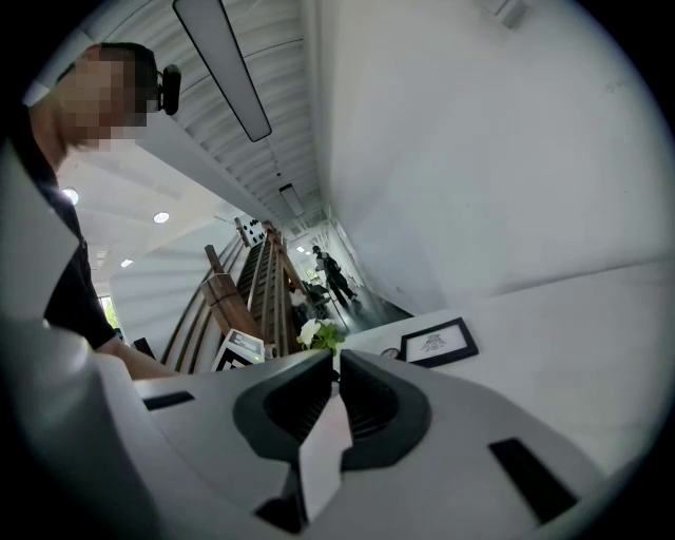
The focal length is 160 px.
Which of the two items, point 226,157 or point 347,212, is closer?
point 226,157

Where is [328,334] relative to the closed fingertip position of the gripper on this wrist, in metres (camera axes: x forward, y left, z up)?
(0.283, 0.020, -0.114)

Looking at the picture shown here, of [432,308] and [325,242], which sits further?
[325,242]

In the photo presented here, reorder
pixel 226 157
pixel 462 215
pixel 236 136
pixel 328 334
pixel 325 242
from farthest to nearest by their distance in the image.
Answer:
pixel 325 242 → pixel 226 157 → pixel 236 136 → pixel 462 215 → pixel 328 334

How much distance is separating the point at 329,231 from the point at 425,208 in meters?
3.686

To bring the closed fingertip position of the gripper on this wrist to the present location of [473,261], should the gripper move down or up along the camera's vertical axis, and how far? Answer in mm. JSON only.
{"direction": "up", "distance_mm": 93}

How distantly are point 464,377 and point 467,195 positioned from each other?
1.979ft

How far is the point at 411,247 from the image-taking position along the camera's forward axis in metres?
1.078

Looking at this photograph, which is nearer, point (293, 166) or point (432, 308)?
point (432, 308)

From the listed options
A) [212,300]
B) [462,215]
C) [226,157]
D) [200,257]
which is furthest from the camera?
[200,257]

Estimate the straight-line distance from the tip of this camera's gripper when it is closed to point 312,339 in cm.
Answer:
31.1

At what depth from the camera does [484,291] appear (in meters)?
0.578

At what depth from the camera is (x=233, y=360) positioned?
0.180 meters

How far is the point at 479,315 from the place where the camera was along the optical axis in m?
0.289

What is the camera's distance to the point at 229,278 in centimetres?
92.2

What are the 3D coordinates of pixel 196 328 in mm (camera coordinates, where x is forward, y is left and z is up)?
(1748, 2041, -840)

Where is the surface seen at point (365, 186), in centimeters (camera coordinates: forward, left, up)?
(125.4, -22.5, 71.6)

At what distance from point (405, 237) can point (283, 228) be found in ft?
12.144

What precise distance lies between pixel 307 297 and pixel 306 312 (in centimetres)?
37.4

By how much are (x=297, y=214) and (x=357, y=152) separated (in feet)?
7.856

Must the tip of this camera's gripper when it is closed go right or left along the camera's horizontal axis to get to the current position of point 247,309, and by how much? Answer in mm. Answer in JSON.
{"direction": "left", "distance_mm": 603}

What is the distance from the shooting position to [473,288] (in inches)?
25.67

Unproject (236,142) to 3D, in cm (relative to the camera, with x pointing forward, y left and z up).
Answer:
(123.0, 107.6, 133.8)

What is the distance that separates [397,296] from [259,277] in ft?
5.484

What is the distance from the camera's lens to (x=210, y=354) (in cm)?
171.9

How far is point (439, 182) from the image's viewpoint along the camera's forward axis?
0.568m

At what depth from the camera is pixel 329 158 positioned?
166.0 centimetres
